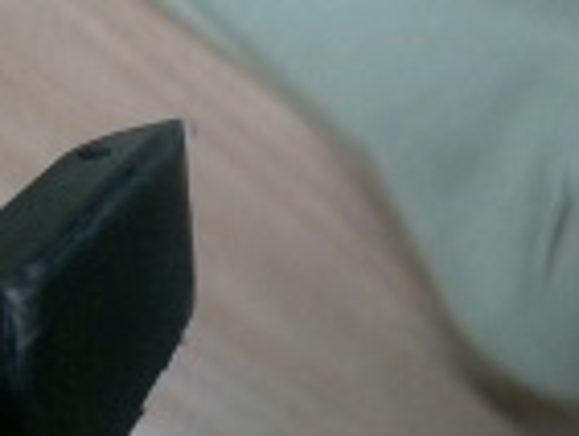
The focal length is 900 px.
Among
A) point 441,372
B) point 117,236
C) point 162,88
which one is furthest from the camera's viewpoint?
point 162,88

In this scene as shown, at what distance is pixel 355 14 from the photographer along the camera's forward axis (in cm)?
15.6

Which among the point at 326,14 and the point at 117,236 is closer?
the point at 117,236

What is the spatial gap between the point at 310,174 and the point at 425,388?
0.040 m

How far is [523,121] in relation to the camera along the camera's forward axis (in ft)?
0.484

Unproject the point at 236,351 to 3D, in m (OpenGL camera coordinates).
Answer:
(-0.008, -0.021, -0.145)

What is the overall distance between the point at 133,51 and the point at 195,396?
63 mm

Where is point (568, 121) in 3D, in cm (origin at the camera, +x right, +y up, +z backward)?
(4.7, 1.6, -14.6)

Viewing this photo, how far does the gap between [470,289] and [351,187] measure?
27mm

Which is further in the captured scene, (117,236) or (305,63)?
(305,63)

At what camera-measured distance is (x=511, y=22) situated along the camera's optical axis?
0.152m

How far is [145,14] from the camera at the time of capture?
17.0 cm

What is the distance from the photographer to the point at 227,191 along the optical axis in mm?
154

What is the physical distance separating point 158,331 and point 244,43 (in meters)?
0.083

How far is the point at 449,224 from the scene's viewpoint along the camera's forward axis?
5.69 inches

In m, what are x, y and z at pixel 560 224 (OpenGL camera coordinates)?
(0.044, -0.001, -0.140)

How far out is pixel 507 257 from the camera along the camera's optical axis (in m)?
0.140

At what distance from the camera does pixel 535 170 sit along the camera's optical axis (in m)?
0.144

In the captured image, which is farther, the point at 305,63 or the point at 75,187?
the point at 305,63

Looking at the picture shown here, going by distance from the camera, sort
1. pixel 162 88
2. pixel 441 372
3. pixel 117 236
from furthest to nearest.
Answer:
1. pixel 162 88
2. pixel 441 372
3. pixel 117 236

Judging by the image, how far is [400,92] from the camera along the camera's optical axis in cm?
15.3

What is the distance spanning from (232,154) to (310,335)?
34 millimetres
